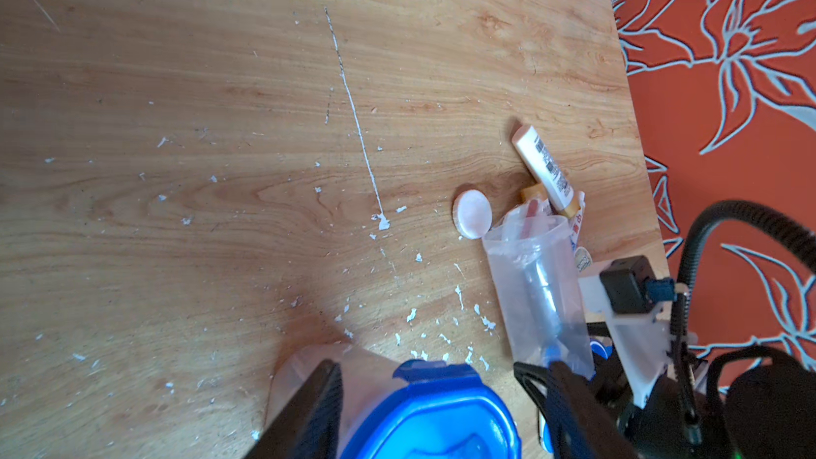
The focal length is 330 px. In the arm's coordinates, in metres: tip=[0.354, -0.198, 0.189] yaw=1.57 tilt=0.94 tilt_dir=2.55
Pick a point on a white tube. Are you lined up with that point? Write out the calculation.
White tube: at (528, 143)
Where the gripper would land if it went straight down: (298, 325)
Error right in the image: about 0.220 m
Error up in the image: about 0.171 m
Image right, in the arm's axes = (cos(yaw), sin(yaw)) = (cos(1.57), sin(1.57)) = (0.001, 1.000)
Image up, in the arm's axes = (-sin(yaw), cos(yaw)) = (-1.000, 0.001)
Move = error right * image right + error up * image up = 0.220 * (0.001, 1.000) + 0.171 * (-1.000, 0.001) = (-0.171, 0.220) m
New position = tip + move = (0.354, -0.198) + (-0.171, 0.220) = (0.183, 0.022) m
Distance to move = sqrt((-0.171)^2 + 0.220^2) = 0.279 m
Lined up (within 0.02 m)? 0.279 >= 0.02, so no
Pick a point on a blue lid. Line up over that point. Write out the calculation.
Blue lid: at (436, 442)
Where the gripper would land if it went straight down: (298, 325)
Error right in the image: about 0.014 m
Error up in the image: about -0.026 m
Image right, in the arm's axes = (cos(yaw), sin(yaw)) = (cos(1.57), sin(1.57)) = (0.001, 1.000)
Image up, in the arm's axes = (-sin(yaw), cos(yaw)) = (-1.000, 0.001)
Move = error right * image right + error up * image up = 0.014 * (0.001, 1.000) + (-0.026) * (-1.000, 0.001) = (0.026, 0.014) m
New position = tip + move = (0.354, -0.198) + (0.026, 0.014) = (0.380, -0.184) m
Distance to move = sqrt(0.026^2 + 0.014^2) = 0.030 m
Lined up before moving (within 0.02 m)? 0.030 >= 0.02, so no
